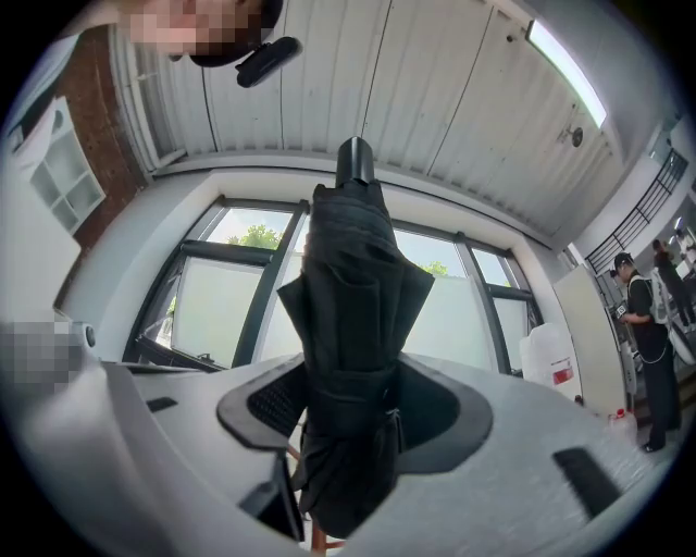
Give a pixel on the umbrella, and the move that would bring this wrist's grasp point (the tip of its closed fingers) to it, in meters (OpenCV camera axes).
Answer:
[350, 317], offset (0.008, -0.032, -0.028)

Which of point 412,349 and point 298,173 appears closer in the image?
point 412,349

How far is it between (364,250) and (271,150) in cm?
183.1

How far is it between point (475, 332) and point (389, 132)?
178.4 centimetres

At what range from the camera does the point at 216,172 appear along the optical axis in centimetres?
121.3

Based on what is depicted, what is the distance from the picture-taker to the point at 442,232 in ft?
5.268

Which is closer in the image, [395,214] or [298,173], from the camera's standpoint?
[298,173]

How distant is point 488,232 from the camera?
150.1cm

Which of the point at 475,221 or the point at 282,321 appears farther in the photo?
the point at 475,221

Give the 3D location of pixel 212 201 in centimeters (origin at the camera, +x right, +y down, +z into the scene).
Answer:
(-139.4, -74.0, 130.8)

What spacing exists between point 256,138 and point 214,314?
1.622 meters

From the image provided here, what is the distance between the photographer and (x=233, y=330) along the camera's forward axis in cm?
92.9

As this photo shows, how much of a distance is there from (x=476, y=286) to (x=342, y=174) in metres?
1.593

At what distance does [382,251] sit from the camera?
9.1cm

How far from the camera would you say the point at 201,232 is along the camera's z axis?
1.182 m

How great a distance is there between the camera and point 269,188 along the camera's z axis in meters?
1.371

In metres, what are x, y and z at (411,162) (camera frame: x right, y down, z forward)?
(0.592, -1.065, 1.335)

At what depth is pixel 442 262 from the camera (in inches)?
56.49
